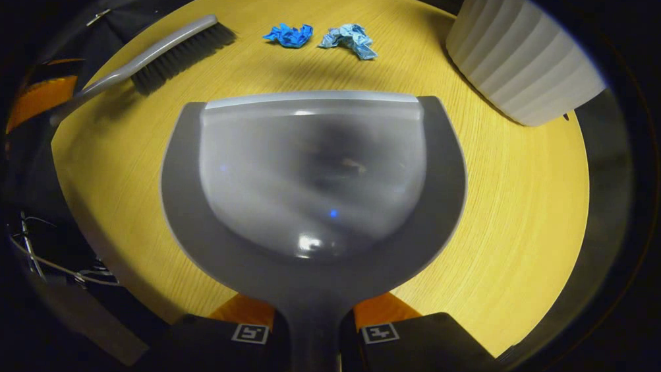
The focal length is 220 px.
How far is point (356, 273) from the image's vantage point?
0.124 metres

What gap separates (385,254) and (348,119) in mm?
118

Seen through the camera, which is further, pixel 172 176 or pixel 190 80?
pixel 190 80

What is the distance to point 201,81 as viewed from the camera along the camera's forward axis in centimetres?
17.3

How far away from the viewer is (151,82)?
0.532 feet

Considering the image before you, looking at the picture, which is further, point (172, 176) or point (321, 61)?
point (321, 61)

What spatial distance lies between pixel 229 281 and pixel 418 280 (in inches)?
5.44

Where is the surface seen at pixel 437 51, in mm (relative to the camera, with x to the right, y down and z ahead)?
(148, -196, 196)

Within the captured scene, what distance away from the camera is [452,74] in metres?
0.187

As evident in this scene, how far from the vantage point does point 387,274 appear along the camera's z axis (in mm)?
115

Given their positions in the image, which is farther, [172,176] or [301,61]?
[301,61]

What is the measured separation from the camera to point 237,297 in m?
0.095

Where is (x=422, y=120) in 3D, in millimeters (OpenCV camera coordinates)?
(81, -63, 163)

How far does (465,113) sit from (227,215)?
9.83 inches

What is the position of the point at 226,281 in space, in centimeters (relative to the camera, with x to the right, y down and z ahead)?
(-5.7, 6.2, 9.7)

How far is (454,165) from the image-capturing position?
0.441ft

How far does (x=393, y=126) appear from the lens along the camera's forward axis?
0.162 meters

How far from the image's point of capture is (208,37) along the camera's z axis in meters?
0.164

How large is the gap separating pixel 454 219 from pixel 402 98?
0.117 metres

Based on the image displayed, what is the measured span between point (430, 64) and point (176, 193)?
0.951ft

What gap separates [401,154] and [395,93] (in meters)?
0.061
